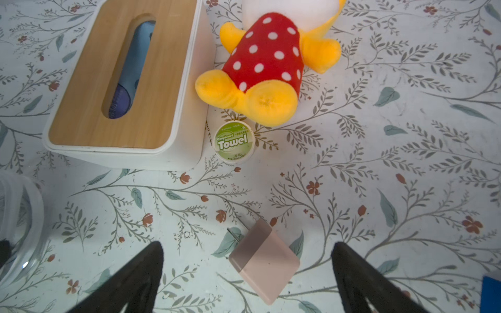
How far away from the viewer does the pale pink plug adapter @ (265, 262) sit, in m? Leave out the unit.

0.141

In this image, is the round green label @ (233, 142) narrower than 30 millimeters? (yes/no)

no

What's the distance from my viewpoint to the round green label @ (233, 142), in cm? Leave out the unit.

18.9

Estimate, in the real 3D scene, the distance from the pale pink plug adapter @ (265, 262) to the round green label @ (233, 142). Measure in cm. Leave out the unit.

10.9

